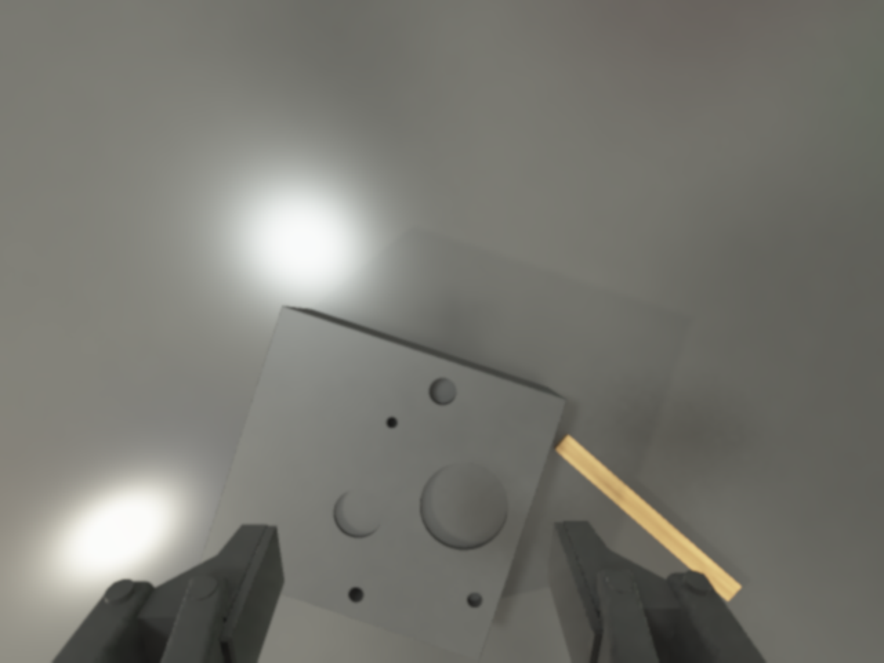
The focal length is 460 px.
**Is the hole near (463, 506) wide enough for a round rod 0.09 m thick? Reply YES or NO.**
NO

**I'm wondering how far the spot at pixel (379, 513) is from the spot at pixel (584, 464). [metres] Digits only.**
0.14

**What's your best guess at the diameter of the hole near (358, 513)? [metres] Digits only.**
0.03

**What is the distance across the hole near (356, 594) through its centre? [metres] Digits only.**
0.01

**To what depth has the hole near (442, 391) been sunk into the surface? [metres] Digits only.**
0.01

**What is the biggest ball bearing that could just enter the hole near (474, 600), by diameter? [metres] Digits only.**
0.01

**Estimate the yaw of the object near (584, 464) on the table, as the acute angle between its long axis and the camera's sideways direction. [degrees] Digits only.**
41

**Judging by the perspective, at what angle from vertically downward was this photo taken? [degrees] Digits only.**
2

